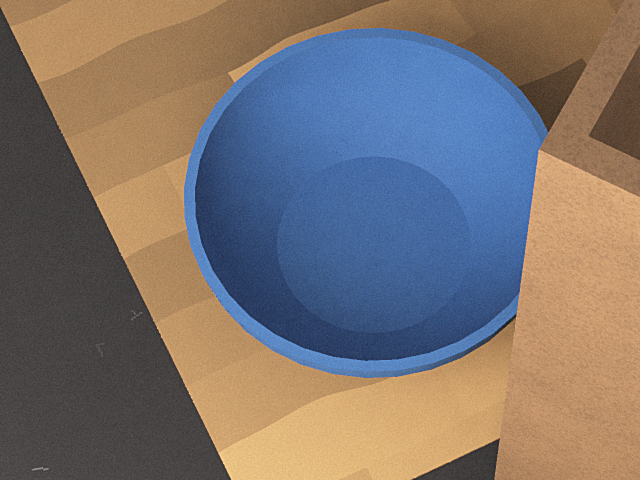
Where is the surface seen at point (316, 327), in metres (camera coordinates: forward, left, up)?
(0.663, 0.001, -0.024)

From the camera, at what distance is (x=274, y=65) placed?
66.4cm

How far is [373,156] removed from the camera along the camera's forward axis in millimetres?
687

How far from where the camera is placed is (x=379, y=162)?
2.252 ft

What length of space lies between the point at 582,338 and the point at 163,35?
238 millimetres

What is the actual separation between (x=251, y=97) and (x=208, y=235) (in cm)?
4.2

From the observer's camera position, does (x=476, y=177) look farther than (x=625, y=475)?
Yes

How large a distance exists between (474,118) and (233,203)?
72 mm

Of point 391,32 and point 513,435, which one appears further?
point 391,32

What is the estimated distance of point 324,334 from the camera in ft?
2.170

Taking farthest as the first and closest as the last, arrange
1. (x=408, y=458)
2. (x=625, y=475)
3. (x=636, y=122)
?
(x=408, y=458)
(x=625, y=475)
(x=636, y=122)

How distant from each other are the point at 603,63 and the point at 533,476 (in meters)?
0.176

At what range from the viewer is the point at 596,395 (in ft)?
1.757

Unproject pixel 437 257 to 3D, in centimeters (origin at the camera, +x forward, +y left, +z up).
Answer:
(67.4, -3.3, -0.5)

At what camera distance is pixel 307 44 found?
66.6 cm

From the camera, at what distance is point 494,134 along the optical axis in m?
0.672

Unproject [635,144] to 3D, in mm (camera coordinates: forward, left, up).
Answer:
(518, -68, 21)

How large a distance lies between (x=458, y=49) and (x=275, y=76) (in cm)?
5.2

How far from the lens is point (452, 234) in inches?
26.64

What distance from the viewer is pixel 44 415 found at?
2.172 feet

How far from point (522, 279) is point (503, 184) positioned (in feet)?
0.566

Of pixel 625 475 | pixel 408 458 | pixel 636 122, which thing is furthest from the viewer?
pixel 408 458

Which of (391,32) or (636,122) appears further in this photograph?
(391,32)
